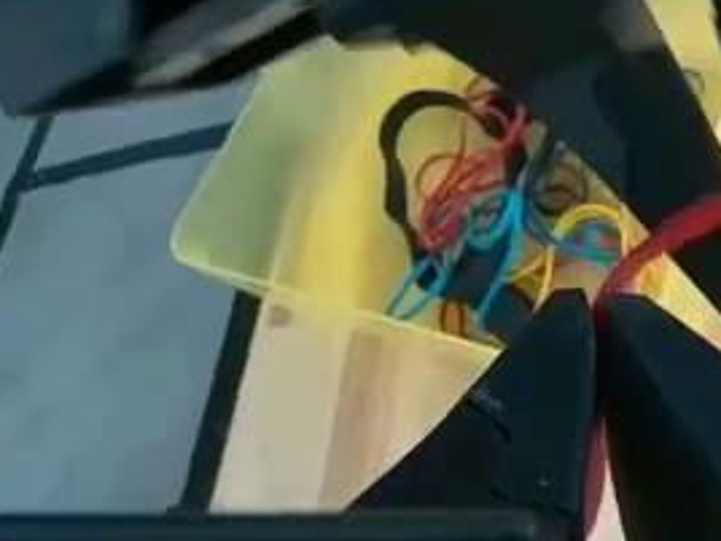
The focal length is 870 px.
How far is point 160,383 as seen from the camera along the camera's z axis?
1762mm

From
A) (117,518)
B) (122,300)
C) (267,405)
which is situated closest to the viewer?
(117,518)

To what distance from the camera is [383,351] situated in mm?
432

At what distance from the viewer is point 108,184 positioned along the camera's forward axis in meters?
2.18

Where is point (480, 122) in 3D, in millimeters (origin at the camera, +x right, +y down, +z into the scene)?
(64, -78, 456)

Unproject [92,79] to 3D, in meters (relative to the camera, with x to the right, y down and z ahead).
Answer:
(-0.038, -0.028, 0.133)

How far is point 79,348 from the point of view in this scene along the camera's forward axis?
6.388 ft

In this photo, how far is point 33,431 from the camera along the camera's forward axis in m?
1.90

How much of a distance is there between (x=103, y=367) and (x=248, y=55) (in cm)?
179.1

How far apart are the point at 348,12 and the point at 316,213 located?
38.5 centimetres

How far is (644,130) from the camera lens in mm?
115

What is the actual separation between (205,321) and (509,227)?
4.717 ft

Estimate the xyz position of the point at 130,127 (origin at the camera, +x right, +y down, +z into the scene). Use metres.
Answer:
(-0.550, -0.354, 2.258)

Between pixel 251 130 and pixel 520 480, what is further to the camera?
pixel 251 130

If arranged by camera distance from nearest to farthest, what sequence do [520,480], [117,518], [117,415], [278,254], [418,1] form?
[117,518] < [520,480] < [418,1] < [278,254] < [117,415]

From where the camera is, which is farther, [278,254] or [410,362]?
[278,254]

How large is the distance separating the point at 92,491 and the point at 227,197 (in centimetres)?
139.0

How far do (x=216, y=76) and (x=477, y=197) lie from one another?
0.895 ft

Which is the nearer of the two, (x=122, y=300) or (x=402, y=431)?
(x=402, y=431)

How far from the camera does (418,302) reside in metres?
0.41

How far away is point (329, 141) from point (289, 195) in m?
0.04

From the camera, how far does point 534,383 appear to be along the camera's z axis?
3.09 inches

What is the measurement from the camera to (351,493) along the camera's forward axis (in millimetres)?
406
